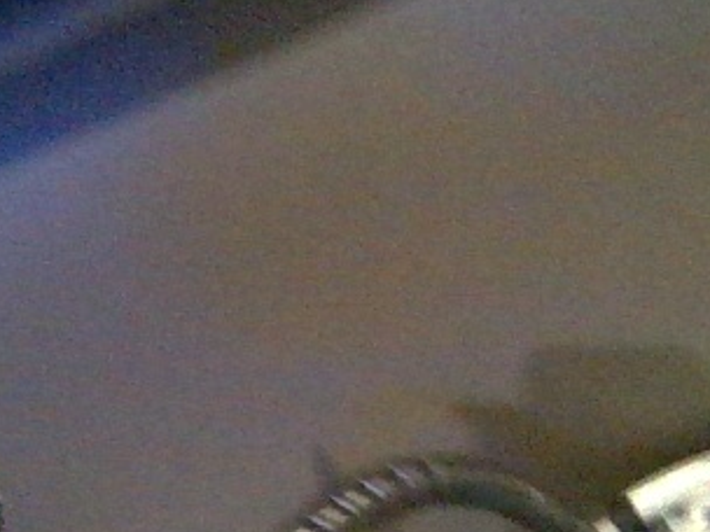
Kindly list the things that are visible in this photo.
Visible are a greyish-brown surface, a dark curved cable-like object with light bands, a partly visible whitish object, a shadow and a dark blue area.
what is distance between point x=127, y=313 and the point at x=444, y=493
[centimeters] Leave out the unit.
8.3
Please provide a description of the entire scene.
The image is blurry and grainy, and most of it is filled by a plain greyish-brown surface. A dark, curved, cable-like object with light bands arches along the bottom edge, and a whitish object is partly visible in the lower right corner, with a shadow above it. The upper left corner contains a dark blue area.
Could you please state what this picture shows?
The picture shows a blurry view of a plain greyish-brown surface, with a dark curved cable-like object and part of a whitish object at the bottom edge.
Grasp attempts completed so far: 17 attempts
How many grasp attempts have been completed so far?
A total of 17 attempts have been completed so far.
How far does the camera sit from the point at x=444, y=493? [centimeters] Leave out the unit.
21.1
